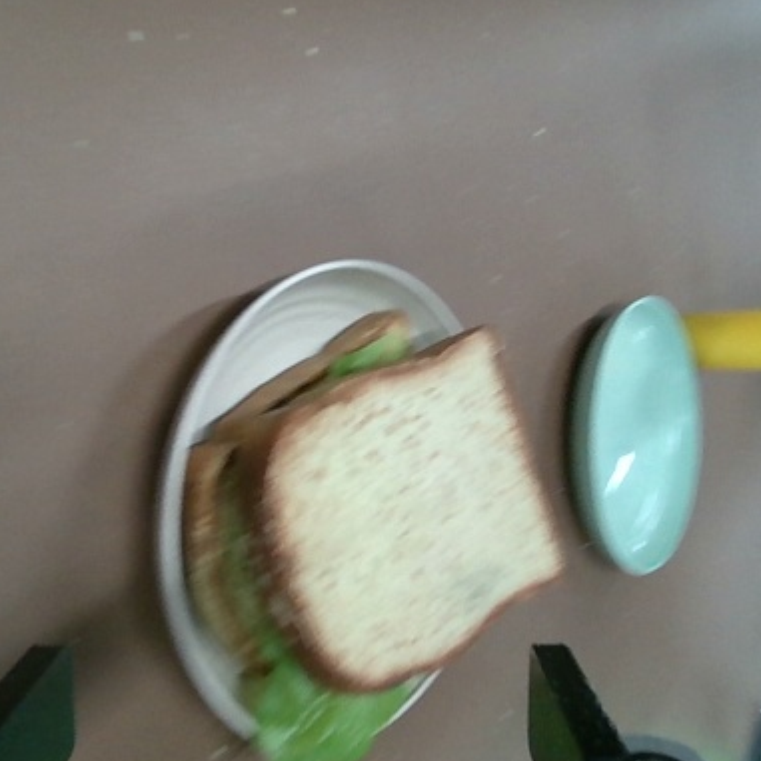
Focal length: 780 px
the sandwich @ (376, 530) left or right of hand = right
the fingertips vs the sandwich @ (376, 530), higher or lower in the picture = lower
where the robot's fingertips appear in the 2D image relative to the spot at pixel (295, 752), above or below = above
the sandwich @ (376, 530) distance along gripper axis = 11.2 centimeters
